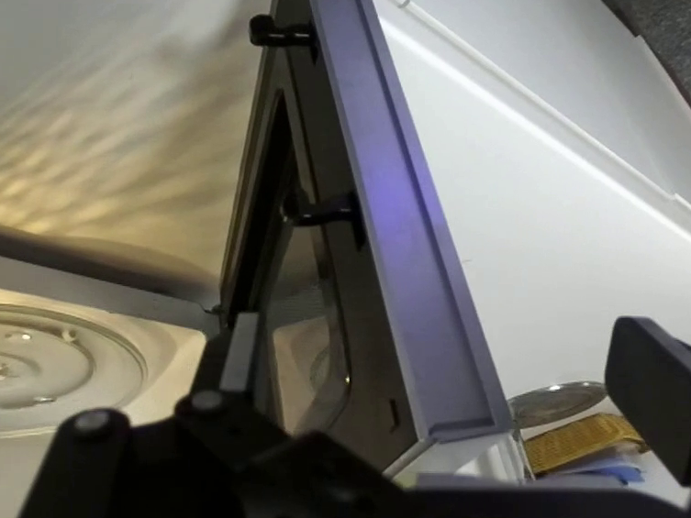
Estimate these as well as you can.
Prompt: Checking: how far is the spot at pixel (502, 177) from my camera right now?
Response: That's 51.8 cm.

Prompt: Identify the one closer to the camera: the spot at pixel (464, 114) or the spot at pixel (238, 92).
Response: Should be the spot at pixel (238, 92).

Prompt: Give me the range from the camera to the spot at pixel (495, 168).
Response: 50.6 cm.

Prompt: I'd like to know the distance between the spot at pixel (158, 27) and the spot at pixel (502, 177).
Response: approx 29.8 cm

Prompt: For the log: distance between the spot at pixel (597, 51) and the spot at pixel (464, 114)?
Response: Approximately 56.4 cm.

